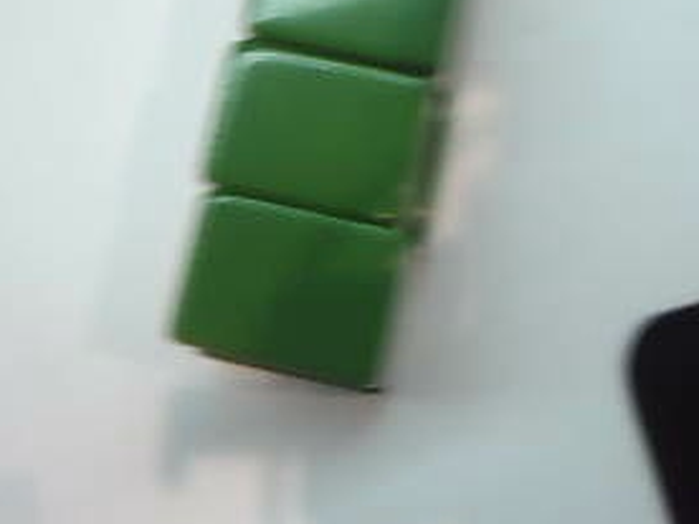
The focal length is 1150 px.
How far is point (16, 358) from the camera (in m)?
0.273
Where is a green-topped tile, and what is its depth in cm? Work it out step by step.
Position in the image: (289, 287)
Edge pixels: (189, 268), (391, 313)
Size in the image = sqrt((391 - 189)^2 + (313 - 268)^2) = 207 px
True size ≈ 4.2 cm
Distance from the camera = focal length * true size / size in the image = 1150 * 4.2 / 207 = 23.3 cm
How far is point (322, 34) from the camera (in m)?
0.244
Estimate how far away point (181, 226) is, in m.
0.280
